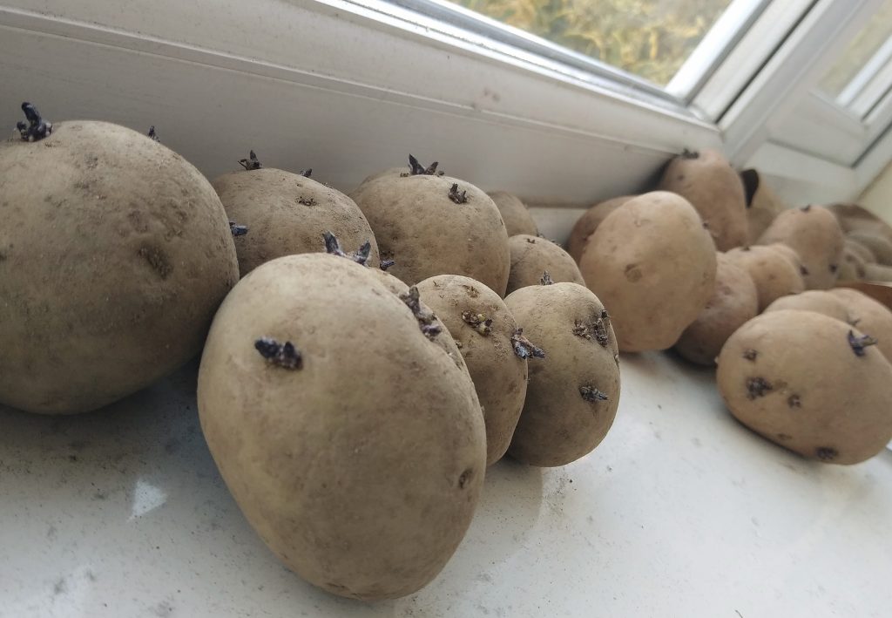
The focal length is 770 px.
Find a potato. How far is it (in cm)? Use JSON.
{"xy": [342, 425], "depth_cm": 14.5}
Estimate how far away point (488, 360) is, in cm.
19.5
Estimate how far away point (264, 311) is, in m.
0.15
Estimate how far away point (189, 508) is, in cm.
17.7
